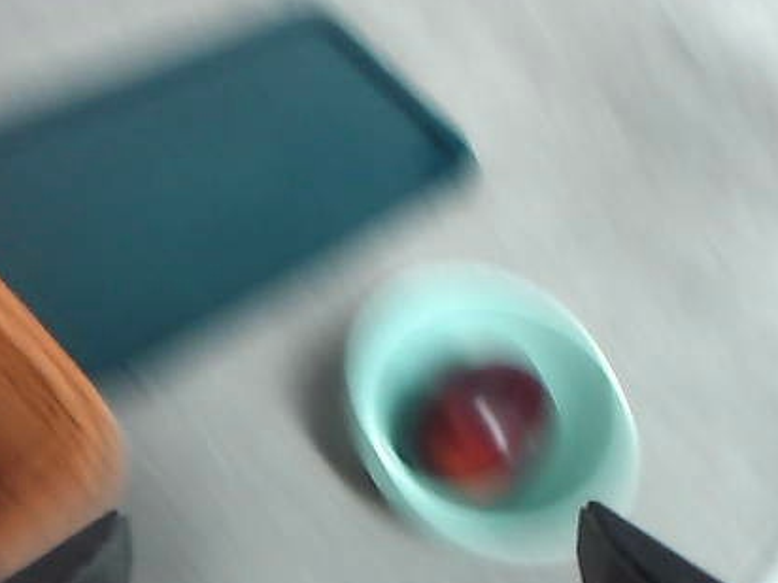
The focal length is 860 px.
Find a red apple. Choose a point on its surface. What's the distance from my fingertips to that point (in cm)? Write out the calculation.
Where the fingertips would meet: pixel (364, 531), depth ≈ 12.3 cm
Red apple: pixel (488, 414), depth ≈ 35.1 cm
Forward = object depth − fingertip depth = 35.1 − 12.3 = 22.8 cm
Right of the fingertips ≈ 5.2 cm
Down from the fingertips ≈ 0.7 cm
Total distance = √(forward² + right² + down²) = √(22.8² + 5.2² + 0.7²) = 23.4 cm
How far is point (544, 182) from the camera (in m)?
0.514
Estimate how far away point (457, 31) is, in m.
0.568
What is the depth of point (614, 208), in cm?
51.8
